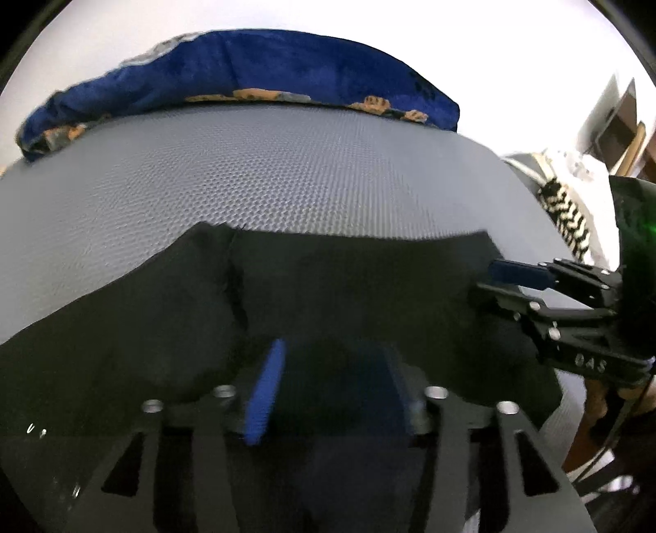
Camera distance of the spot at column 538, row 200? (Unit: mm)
600 millimetres.

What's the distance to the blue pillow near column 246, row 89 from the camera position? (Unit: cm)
25 centimetres.

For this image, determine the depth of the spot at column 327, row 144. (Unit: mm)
263 millimetres.

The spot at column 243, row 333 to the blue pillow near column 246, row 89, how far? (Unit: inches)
12 inches.

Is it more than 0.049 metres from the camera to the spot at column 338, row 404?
Yes.

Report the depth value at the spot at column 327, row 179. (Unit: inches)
9 inches.

